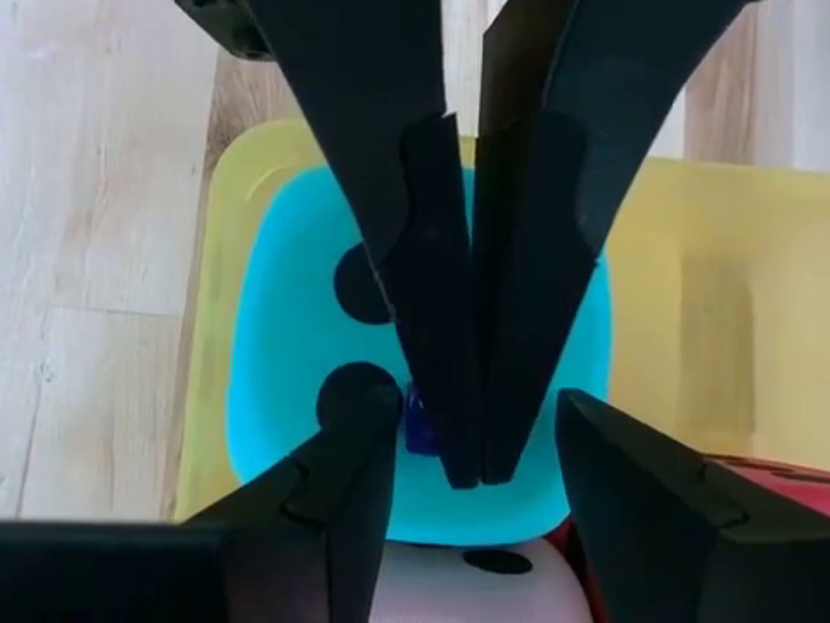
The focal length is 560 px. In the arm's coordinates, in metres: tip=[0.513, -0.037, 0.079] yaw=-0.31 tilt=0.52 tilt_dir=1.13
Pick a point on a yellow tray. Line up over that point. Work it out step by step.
Yellow tray: at (787, 274)
Spot straight below the gripper: (481, 408)
Offset right in the picture ≈ 0.131 m
Offset up in the picture ≈ 0.048 m
Picture right, in the arm's axes = (cos(yaw), sin(yaw)) = (cos(-0.31), sin(-0.31)) = (0.952, -0.305)
Picture up, in the arm's axes = (-sin(yaw), cos(yaw)) = (0.305, 0.952)
Move = offset right · picture right + offset up · picture up = 0.131 · (0.952, -0.305) + 0.048 · (0.305, 0.952) = (0.139, 0.006) m
Target = tip + move = (0.513, -0.037) + (0.139, 0.006) = (0.652, -0.031) m
Length of the move = √(0.139² + 0.006²) = 0.139 m
Lined up before the move (within 0.02 m)? 0.139 ≥ 0.02, so no
